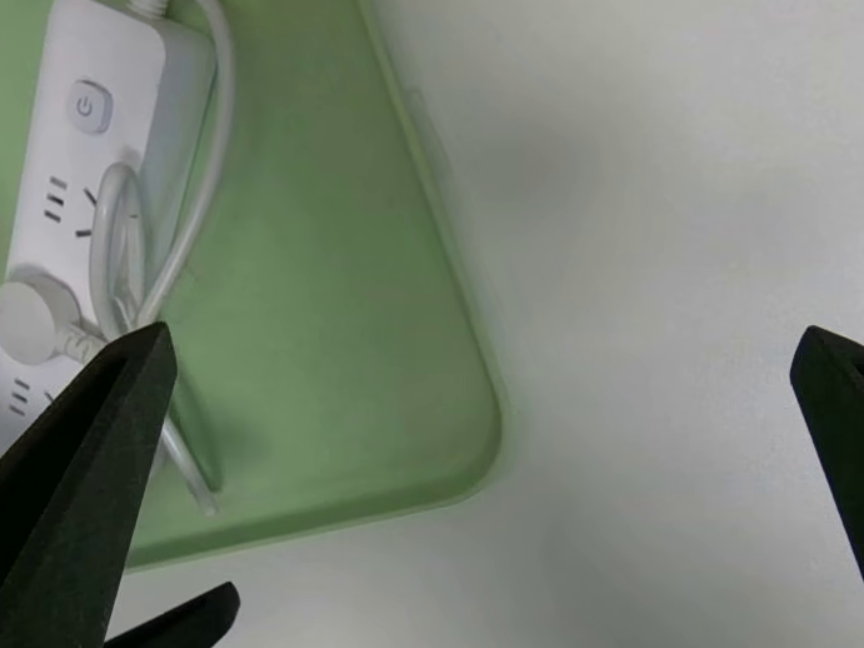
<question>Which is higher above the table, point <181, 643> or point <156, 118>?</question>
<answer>Point <181, 643></answer>
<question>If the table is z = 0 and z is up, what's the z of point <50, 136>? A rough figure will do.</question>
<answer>35 mm</answer>
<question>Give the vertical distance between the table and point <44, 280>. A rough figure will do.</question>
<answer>42 mm</answer>
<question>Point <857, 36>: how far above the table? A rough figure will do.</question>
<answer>0 mm</answer>
